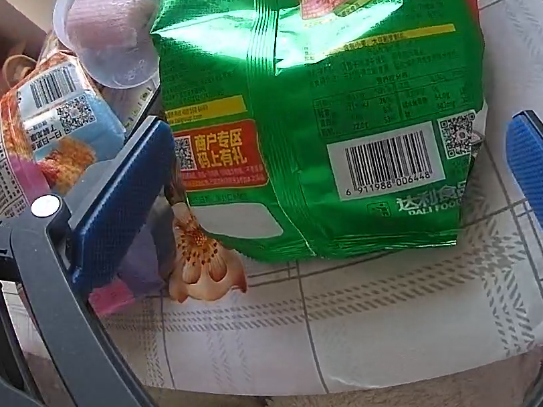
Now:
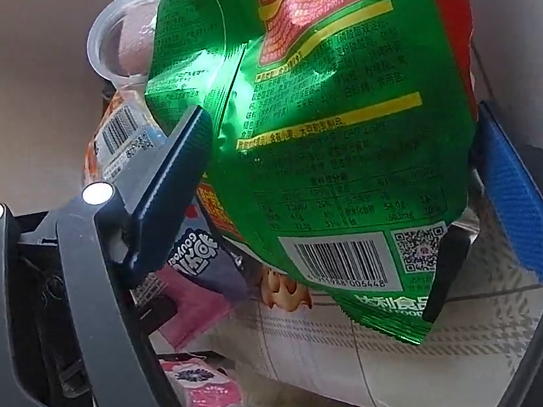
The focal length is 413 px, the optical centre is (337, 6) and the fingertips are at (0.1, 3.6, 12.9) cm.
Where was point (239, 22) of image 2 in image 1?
out of view
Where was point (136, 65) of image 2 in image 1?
[87, 34]
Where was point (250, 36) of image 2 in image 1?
[282, 7]
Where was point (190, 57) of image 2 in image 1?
[209, 17]
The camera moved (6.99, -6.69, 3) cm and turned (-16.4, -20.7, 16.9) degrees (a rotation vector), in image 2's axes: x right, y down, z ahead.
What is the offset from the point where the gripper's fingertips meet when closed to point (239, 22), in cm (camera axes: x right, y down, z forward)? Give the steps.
Same point in image 1: out of view, so can't triangulate
Depth: about 16.0 cm
Right of the camera = (x - centre x) * depth / focal length = (239 - 337) * 16.0 / 413 = -3.8 cm
Down from the camera = (y - centre y) * depth / focal length = (22 - 6) * 16.0 / 413 = 0.6 cm
Offset = (right, down, depth) - fingertips = (-3.8, 0.6, 16.0) - (0.1, 3.6, 12.9) = (-3.9, -3.0, 3.1) cm
Between the fingers? no
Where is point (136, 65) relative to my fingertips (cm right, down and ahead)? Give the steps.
Same point in image 1: (87, 34)
Lens distortion: noticeable, but triangulation still works here
Without the rotation = (87, 34) rotated by (16.4, 20.7, -16.9) degrees = (259, -38)
Disparity in x = 259 - 136 = 123 px
Pixels from centre = 259 - 337 = -78 px
Depth = (focal length * move right - pixels from centre * move ahead) / disparity = (413 * 6.99 - (-78) * 3) / 123 = (2886.87 - (-234)) / 123 = 3120.87 / 123 = 25.4 cm
Right of the camera: about -13.6 cm
Down from the camera: about 3.9 cm
Offset = (right, down, depth) - fingertips = (-13.6, 3.9, 25.4) - (0.1, 3.6, 12.9) = (-13.7, 0.3, 12.5) cm
Between the fingers? no
